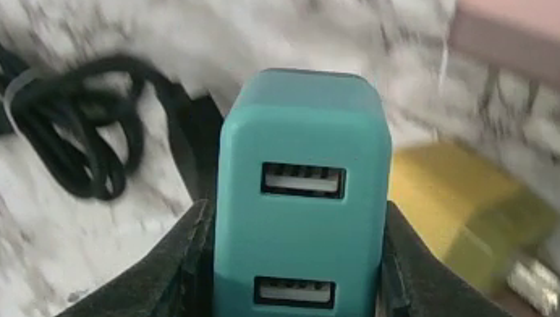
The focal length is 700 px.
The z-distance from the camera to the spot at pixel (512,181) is 21 centimeters.
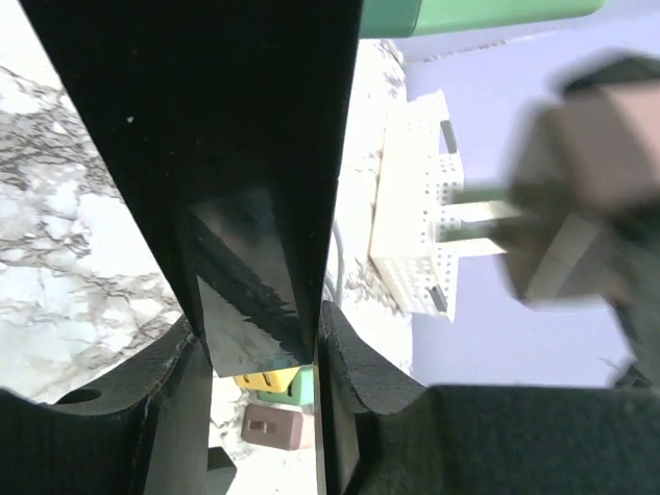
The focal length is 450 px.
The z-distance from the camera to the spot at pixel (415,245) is 58 centimeters.
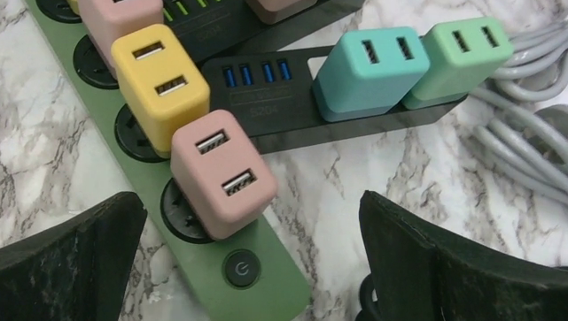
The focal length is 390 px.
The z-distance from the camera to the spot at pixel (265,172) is 14 centimeters.
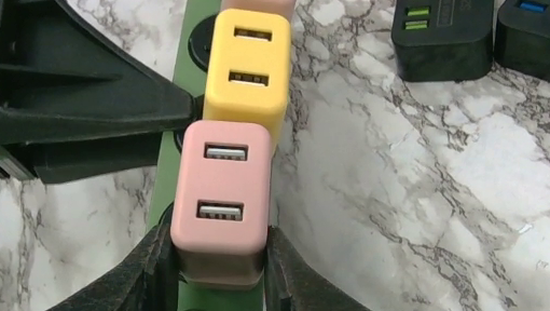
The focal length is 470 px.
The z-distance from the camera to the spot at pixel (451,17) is 25 centimeters.
